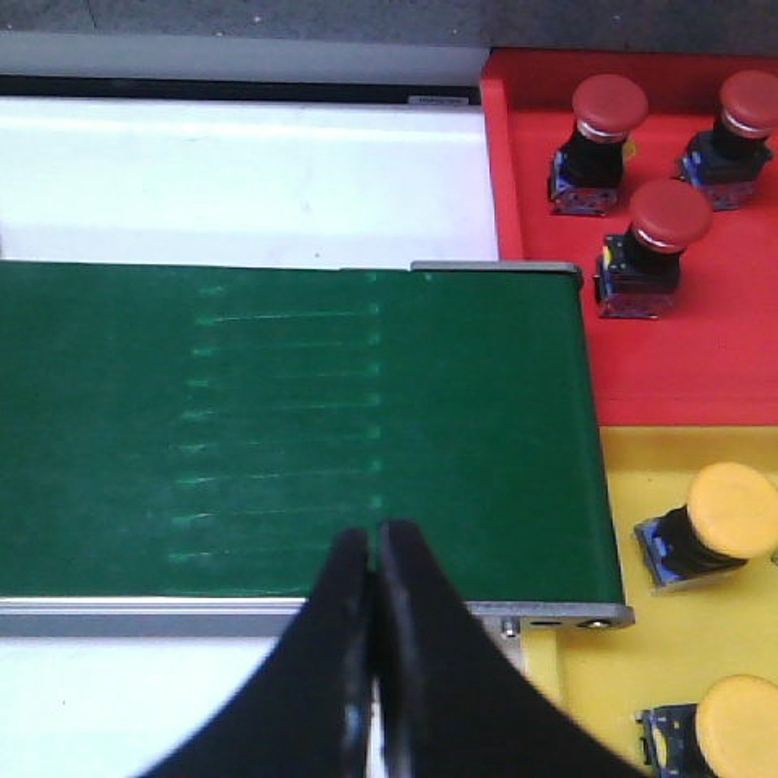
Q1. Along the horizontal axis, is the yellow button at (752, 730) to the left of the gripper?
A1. no

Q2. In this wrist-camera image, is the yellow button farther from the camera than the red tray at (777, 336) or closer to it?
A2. closer

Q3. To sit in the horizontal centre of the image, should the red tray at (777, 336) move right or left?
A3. left

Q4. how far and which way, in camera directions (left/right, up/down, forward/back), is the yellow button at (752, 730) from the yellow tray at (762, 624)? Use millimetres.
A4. left by 47, down by 7 and back by 90

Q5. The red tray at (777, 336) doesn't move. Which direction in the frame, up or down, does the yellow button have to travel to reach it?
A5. up

